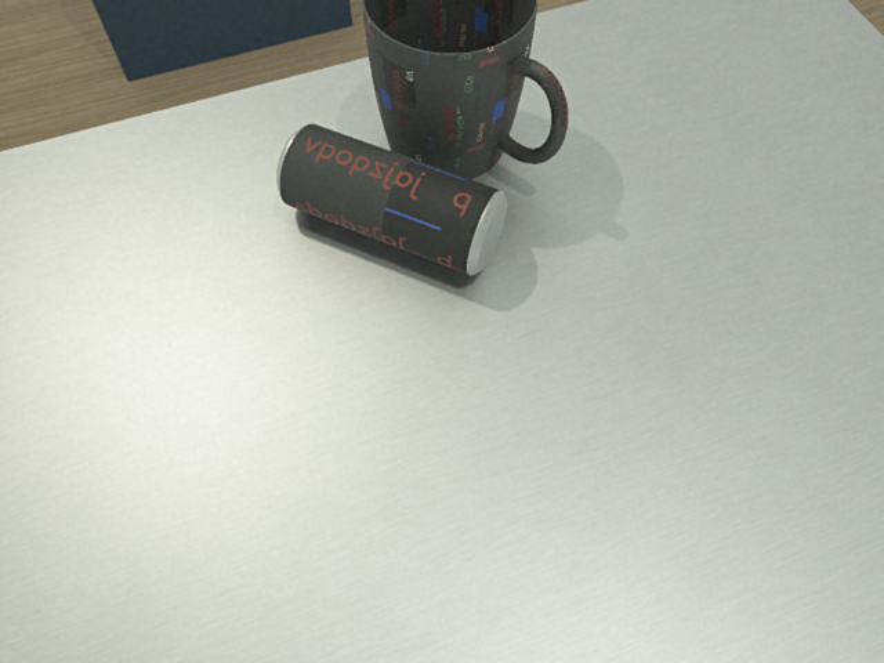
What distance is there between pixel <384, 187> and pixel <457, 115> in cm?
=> 6.0 centimetres
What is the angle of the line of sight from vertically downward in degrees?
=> 30 degrees
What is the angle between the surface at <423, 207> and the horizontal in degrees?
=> 33 degrees
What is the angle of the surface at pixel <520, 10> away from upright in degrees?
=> 2 degrees
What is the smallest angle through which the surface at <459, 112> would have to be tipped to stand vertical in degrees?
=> 3 degrees
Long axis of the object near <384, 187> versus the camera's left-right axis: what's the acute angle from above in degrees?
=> 25 degrees
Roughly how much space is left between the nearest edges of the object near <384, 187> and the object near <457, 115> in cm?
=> 1.2 centimetres
